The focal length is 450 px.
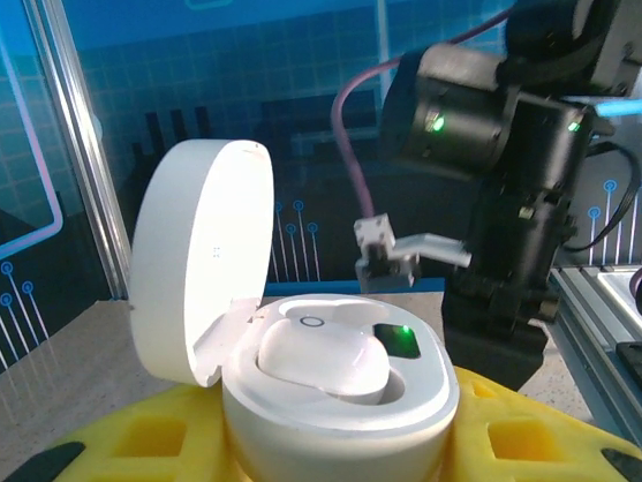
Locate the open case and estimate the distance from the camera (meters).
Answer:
(333,442), 0.065 meters

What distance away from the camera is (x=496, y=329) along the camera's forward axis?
0.269 metres

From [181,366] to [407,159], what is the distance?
200 millimetres

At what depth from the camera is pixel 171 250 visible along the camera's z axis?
71 millimetres

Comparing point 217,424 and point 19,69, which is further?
point 19,69

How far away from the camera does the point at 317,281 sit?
77.0cm

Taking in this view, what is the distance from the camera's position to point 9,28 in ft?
2.097

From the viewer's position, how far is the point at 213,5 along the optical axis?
25.42 inches

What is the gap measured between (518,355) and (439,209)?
44.8 cm

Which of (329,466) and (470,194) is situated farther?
(470,194)

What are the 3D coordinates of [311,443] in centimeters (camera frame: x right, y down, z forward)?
(-0.1, 2.9, 6.6)

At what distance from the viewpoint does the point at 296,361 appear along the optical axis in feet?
0.259

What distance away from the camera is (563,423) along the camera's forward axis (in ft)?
0.231

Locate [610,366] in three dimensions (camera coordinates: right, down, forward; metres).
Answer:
(0.306, 0.132, 0.463)

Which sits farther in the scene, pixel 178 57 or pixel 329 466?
pixel 178 57

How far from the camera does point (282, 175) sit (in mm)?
717

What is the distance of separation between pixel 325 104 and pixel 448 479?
0.642 m

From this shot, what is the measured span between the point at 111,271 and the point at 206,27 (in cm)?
44.5
